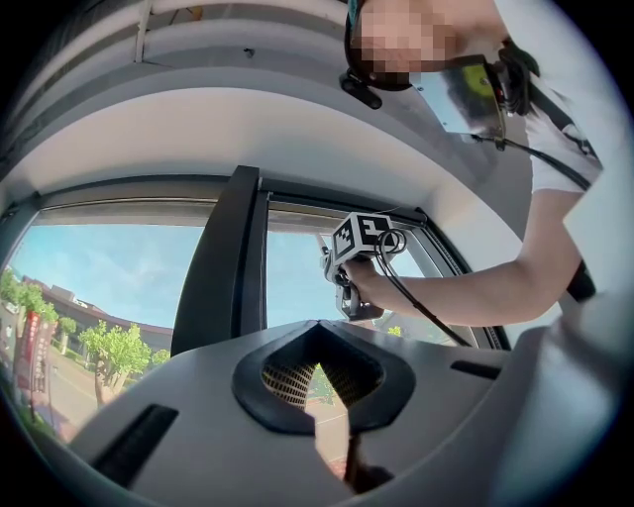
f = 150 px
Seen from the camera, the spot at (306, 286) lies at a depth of 45.4 cm.
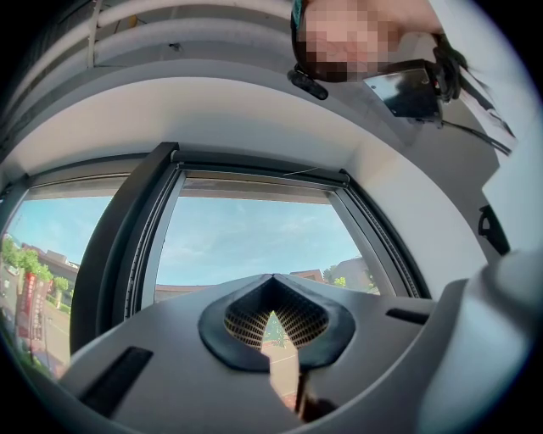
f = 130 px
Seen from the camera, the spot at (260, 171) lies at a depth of 45.2 cm.
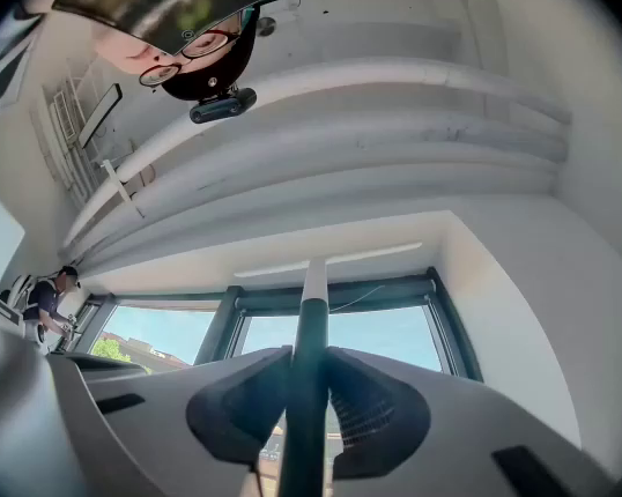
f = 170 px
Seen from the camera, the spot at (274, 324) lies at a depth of 74.6 cm.
